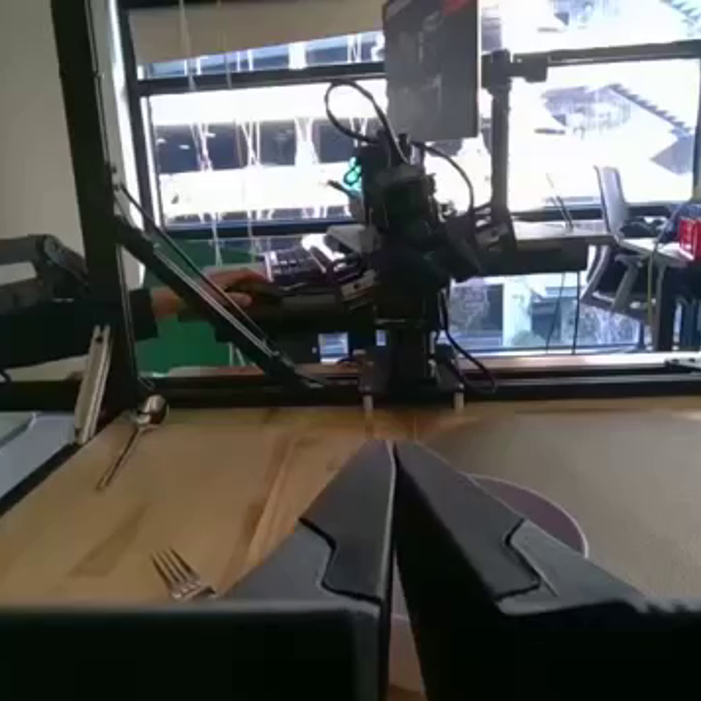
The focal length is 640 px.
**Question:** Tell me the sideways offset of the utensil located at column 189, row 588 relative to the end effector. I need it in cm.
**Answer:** 11.0 centimeters left

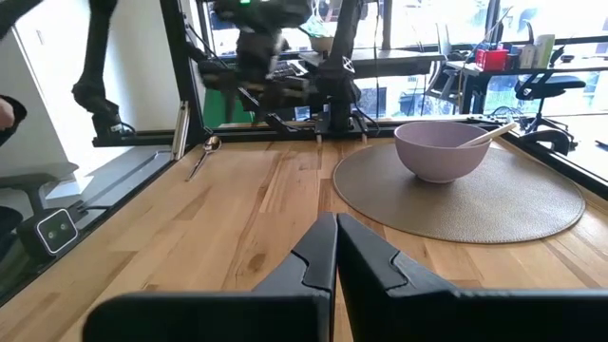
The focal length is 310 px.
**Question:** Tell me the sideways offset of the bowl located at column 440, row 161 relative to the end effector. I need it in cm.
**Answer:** 18.1 centimeters right

